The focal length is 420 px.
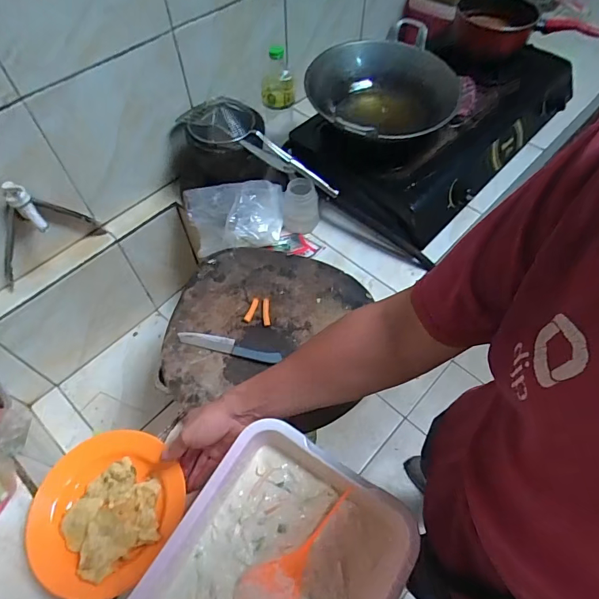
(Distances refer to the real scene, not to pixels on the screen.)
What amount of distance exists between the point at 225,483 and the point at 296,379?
153mm

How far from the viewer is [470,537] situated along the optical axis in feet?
1.58

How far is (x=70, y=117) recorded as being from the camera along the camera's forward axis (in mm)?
725

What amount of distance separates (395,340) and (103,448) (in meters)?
0.48

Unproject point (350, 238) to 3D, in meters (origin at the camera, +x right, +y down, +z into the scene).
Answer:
(0.107, -0.127, 0.872)

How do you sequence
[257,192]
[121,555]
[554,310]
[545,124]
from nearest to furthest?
[554,310] → [121,555] → [257,192] → [545,124]

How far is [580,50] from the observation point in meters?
1.02

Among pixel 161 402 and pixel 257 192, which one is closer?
pixel 257 192

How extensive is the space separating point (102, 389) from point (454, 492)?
32.52 inches

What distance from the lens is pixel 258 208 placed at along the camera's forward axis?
833 millimetres

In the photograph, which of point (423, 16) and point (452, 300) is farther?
point (423, 16)

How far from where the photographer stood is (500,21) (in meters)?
1.02

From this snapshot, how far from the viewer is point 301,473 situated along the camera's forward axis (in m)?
0.53

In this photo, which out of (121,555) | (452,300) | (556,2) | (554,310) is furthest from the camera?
(556,2)

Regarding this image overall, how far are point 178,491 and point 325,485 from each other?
23.6cm

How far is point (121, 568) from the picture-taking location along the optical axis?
21.90 inches

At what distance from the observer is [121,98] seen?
2.526 ft

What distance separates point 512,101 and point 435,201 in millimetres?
360

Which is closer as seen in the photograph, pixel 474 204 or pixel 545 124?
pixel 474 204

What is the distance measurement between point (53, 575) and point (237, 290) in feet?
1.59

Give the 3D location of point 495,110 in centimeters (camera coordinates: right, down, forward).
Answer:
(43.0, -41.5, 91.7)

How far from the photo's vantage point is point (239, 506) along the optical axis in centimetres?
52.7

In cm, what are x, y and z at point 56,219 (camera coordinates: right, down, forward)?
(-47.4, -15.6, 81.3)
